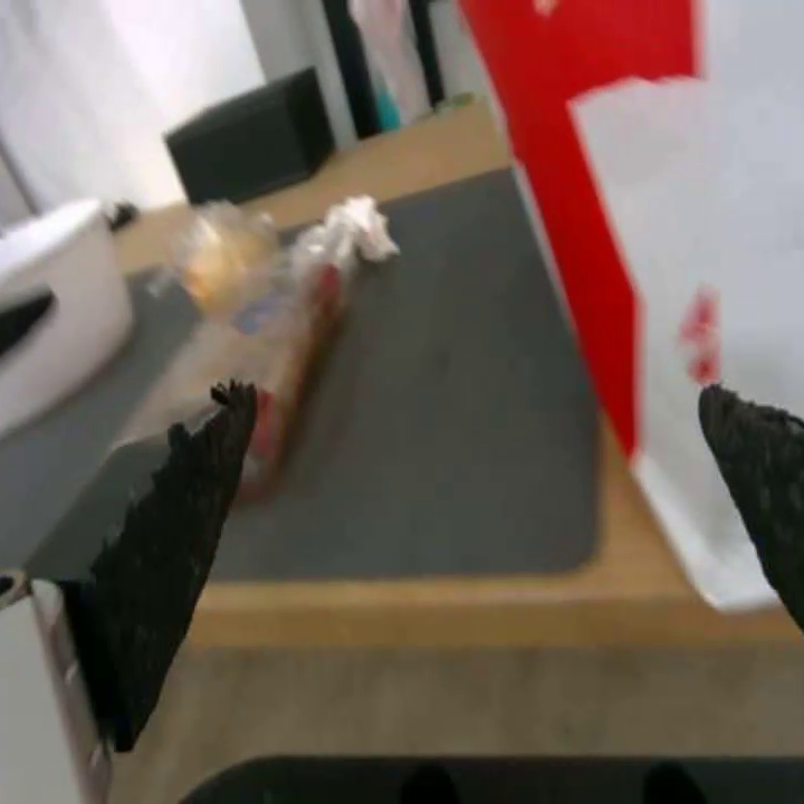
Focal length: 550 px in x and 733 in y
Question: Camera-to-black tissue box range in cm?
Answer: 75.0 centimeters.

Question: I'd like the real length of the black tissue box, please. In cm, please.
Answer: close to 22.4 centimeters

